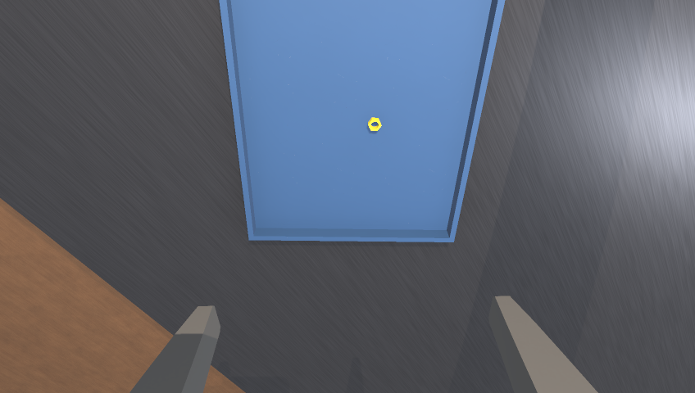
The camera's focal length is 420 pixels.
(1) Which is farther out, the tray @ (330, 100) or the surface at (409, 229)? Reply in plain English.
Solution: Between the tray @ (330, 100) and the surface at (409, 229), the more distant from the lens is the surface at (409, 229).
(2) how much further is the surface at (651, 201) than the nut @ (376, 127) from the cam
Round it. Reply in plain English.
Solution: The distance from the camera to the surface at (651, 201) minus the distance to the nut @ (376, 127) comes out to 0.05 m.
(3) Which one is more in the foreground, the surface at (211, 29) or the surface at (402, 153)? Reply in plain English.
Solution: In this photo, of the surface at (211, 29) and the surface at (402, 153), the one closer to the camera is the surface at (211, 29).
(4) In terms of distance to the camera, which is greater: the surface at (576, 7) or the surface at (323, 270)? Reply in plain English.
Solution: Out of the surface at (576, 7) and the surface at (323, 270), the one further from the camera is the surface at (323, 270).
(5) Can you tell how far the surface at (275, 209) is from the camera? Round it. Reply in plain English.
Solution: Looking through the camera, the surface at (275, 209) is about 0.40 m away.
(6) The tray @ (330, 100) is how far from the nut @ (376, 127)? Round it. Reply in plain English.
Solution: The straight-line distance between the nut @ (376, 127) and the tray @ (330, 100) is 0.04 m.
